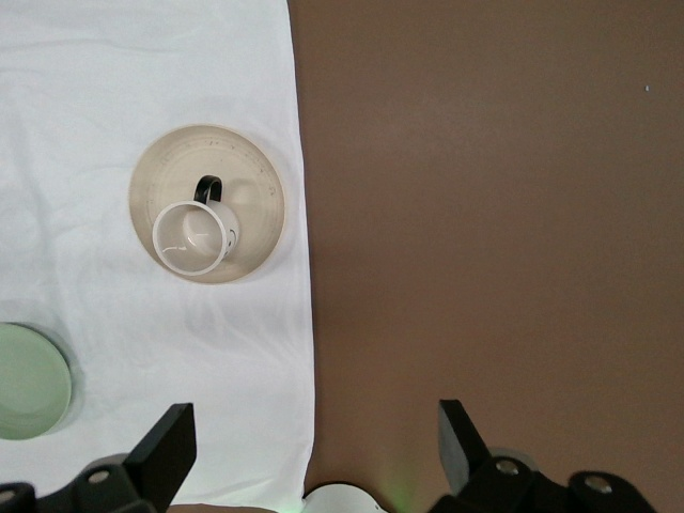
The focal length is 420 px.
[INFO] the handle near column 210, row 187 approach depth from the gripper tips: 0.39m
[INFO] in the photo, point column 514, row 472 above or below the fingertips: below
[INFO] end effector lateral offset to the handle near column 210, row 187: 0.16m to the left
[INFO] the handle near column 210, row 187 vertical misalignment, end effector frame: 0.11m up
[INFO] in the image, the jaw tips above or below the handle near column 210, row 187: below
